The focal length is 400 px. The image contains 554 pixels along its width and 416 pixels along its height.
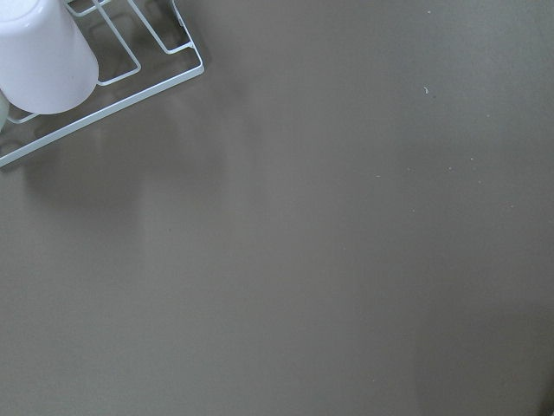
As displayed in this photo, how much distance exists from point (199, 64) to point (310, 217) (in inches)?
7.54

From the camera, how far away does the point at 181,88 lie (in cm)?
40.9

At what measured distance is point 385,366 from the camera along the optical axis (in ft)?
1.271

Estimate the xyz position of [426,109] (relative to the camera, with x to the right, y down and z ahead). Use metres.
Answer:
(0.154, -0.104, 0.417)

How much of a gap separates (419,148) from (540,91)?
5.81 inches

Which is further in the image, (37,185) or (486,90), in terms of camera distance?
(486,90)

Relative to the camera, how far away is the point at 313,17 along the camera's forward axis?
0.423 m

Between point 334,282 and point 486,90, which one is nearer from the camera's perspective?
point 334,282

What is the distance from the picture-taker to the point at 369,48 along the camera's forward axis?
42.1 centimetres

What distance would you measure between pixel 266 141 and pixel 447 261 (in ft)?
0.711

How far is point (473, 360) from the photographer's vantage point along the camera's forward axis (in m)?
0.391

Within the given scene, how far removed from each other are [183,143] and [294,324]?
210 mm

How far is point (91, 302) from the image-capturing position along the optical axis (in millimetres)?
384

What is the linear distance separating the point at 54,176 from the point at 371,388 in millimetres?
370

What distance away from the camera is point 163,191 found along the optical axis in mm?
398

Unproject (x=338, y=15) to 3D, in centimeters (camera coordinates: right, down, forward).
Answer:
(6.4, -20.6, 42.4)

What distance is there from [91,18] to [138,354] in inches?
13.38

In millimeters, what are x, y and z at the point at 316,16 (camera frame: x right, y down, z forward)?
(41, -203, 423)

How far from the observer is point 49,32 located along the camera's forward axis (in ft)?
0.857

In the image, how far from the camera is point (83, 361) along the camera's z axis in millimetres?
377

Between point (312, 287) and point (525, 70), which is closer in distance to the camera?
point (312, 287)
